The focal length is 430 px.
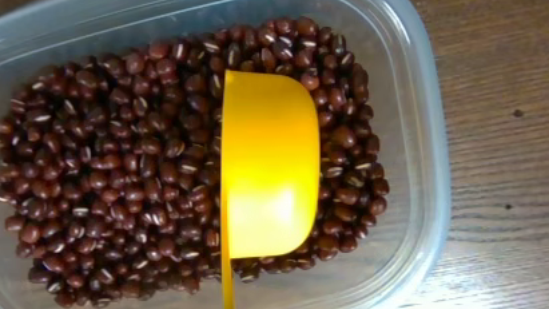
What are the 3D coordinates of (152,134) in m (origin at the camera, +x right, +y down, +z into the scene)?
(-0.043, -0.007, 0.150)

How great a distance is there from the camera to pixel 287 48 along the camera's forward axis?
0.510 feet

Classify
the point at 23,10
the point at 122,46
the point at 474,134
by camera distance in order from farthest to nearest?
the point at 474,134 > the point at 122,46 > the point at 23,10

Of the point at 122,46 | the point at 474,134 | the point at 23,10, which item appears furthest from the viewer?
the point at 474,134

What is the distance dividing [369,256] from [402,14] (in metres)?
0.126

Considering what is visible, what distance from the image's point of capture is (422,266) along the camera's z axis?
5.29 inches

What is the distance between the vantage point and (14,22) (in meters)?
0.119

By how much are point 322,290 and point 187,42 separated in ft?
0.444

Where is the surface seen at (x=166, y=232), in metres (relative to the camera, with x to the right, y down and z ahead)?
(-0.040, 0.028, 0.155)

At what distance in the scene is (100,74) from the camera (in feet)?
0.493

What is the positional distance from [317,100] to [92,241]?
97 millimetres

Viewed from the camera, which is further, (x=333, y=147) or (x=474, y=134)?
(x=474, y=134)

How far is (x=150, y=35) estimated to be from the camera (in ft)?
0.474

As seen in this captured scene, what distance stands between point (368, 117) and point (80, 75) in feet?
0.338

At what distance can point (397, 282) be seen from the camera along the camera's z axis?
0.136 meters

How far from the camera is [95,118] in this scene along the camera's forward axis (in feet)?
0.487

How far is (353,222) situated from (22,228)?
121 mm

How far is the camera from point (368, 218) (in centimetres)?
16.2

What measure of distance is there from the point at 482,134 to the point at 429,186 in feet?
0.299

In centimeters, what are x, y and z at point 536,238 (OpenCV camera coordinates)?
(12.5, 4.1, 21.3)

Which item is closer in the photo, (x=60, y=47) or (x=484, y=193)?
(x=60, y=47)

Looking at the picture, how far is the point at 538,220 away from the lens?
212 millimetres

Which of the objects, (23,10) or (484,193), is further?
(484,193)
